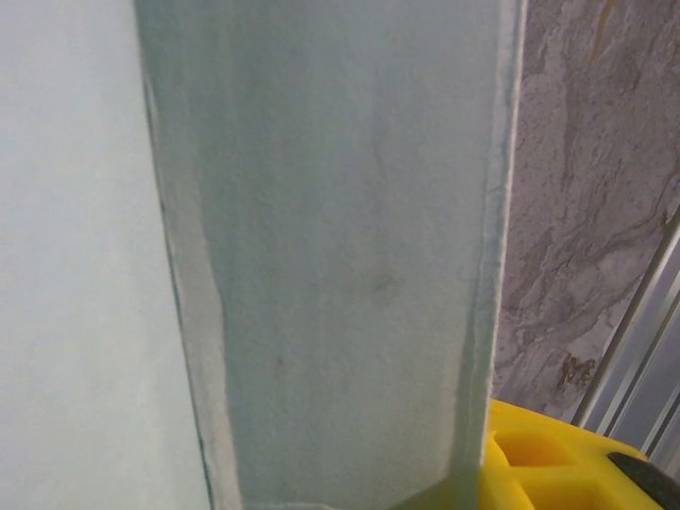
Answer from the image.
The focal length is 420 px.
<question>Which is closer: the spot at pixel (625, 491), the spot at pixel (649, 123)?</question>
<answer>the spot at pixel (625, 491)</answer>
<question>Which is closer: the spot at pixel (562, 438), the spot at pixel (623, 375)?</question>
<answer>the spot at pixel (562, 438)</answer>
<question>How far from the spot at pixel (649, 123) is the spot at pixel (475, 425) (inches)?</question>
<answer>around 6.3 inches</answer>
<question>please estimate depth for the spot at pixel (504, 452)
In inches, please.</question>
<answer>around 2.7 inches</answer>
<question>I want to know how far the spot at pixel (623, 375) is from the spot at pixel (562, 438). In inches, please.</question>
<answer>around 6.1 inches</answer>
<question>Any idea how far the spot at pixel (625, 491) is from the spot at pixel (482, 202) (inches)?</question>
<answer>around 1.6 inches</answer>
